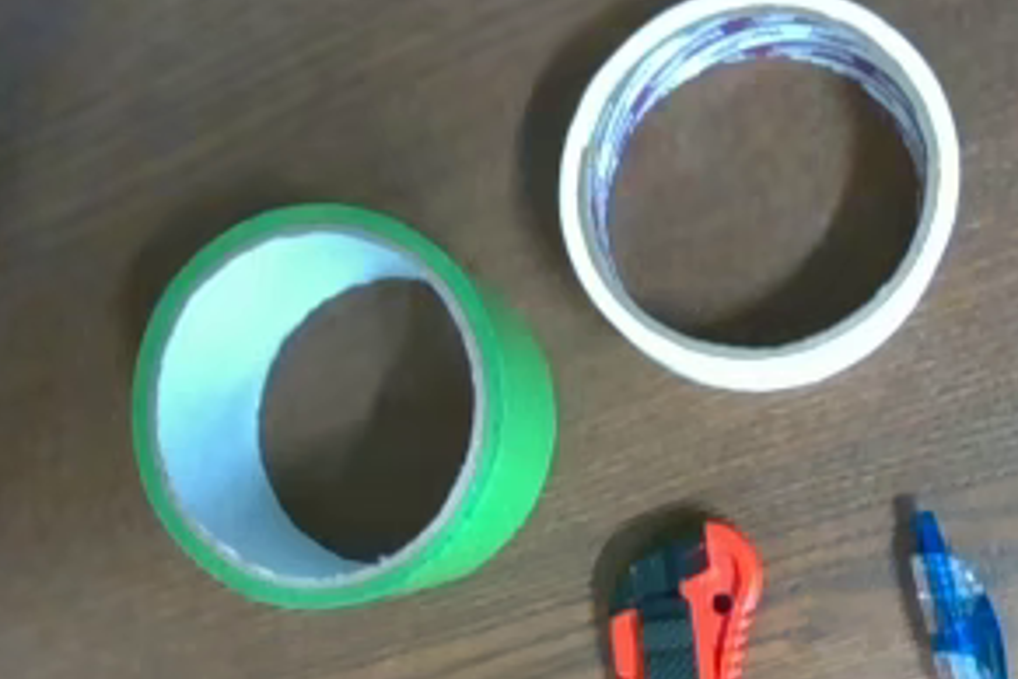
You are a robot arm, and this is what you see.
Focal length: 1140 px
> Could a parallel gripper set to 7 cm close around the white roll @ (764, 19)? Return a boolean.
false
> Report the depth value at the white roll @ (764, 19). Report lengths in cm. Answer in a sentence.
The white roll @ (764, 19) lies at roughly 26.3 cm from the camera.
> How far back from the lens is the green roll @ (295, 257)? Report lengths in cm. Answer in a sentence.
The depth of the green roll @ (295, 257) is 26.8 cm.
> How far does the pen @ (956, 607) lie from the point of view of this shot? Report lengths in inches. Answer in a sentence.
The distance from the camera to the pen @ (956, 607) is 10.4 in.
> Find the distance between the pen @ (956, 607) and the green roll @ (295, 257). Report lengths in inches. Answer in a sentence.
Taking depth into account, the pen @ (956, 607) and the green roll @ (295, 257) are 6.9 in apart.
